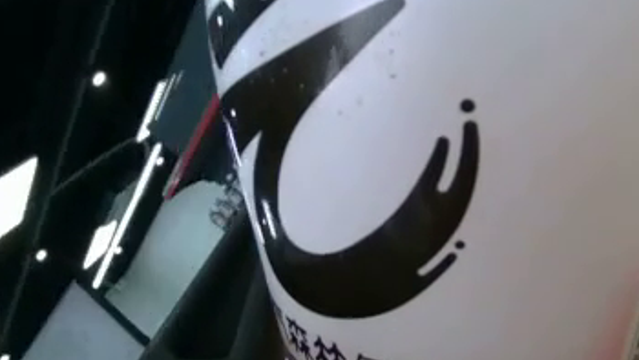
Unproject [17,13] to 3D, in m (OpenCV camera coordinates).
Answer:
(-1.284, -0.716, 2.863)

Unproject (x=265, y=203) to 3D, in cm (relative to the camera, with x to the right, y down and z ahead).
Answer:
(-0.6, 0.3, 7.2)

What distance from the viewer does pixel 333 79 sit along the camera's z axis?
0.197 ft

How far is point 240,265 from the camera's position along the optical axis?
9.9cm

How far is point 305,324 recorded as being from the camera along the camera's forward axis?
7.5 cm

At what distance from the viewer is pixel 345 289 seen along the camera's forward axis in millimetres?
68

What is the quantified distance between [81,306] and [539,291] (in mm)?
672

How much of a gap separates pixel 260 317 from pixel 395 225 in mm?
35

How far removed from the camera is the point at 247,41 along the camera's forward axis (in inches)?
2.65

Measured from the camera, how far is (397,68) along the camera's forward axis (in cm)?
5.7

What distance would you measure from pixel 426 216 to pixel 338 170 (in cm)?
1.0

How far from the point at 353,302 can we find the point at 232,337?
0.087 ft

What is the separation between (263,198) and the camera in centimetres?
7.2

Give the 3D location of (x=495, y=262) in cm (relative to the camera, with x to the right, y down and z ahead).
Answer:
(1.8, 0.9, 6.1)

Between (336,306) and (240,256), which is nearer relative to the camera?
(336,306)

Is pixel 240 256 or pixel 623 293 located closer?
pixel 623 293

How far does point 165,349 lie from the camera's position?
0.275 feet

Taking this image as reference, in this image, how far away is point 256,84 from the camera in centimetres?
6.6
